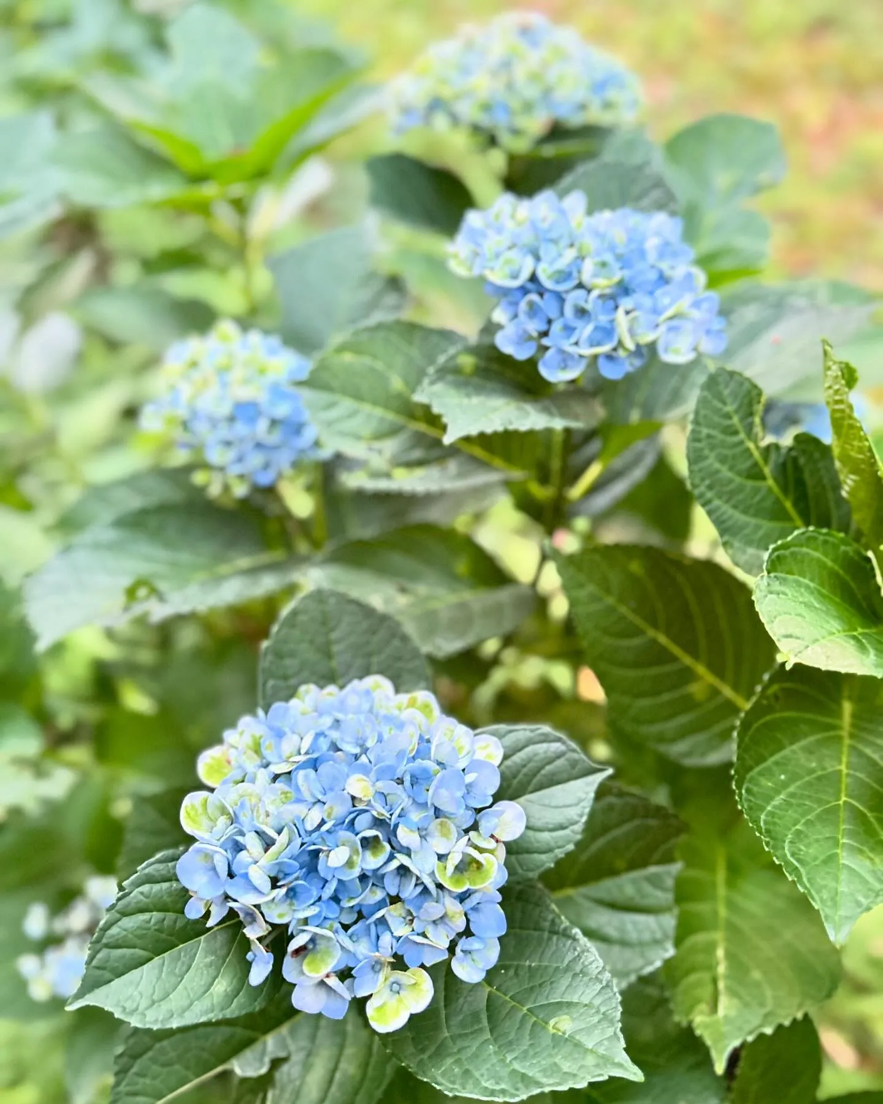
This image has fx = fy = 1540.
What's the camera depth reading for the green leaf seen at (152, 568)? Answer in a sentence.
The green leaf seen at (152, 568) has a depth from the camera of 0.845 meters.
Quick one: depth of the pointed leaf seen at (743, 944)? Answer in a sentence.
The distance from the camera to the pointed leaf seen at (743, 944) is 0.748 meters.
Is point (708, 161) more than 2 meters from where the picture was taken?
No.
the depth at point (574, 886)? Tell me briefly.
Point (574, 886) lies at roughly 0.743 meters from the camera.
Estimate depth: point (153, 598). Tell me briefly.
The camera is separated from point (153, 598) by 0.819 meters.
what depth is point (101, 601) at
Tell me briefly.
Along the camera's viewing axis, point (101, 601) is 0.814 meters out.
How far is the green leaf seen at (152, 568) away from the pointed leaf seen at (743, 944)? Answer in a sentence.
distance from the green leaf seen at (152, 568) to the pointed leaf seen at (743, 944) is roughly 0.367 meters
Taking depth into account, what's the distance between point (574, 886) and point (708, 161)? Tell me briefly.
As the crow flies, point (574, 886) to point (708, 161) is 0.438 meters.
